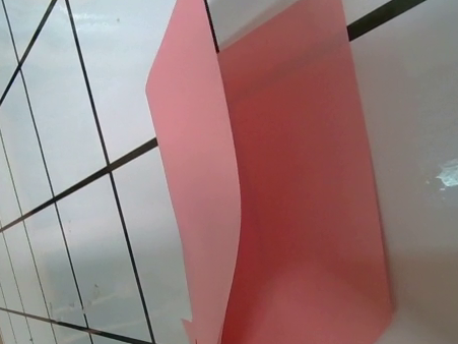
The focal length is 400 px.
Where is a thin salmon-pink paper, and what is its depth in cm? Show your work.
Position in the image: (185, 93)
Endpoints: (172, 12), (223, 319)
Size in the image = √((223 - 172)² + (319 - 12)²) = 311 px
True size ≈ 12.0 cm
Depth = focal length × true size / size in the image = 400 × 12.0 / 311 = 15.4 cm
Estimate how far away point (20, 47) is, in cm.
27.9
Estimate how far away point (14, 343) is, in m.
0.550
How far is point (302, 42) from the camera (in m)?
0.110
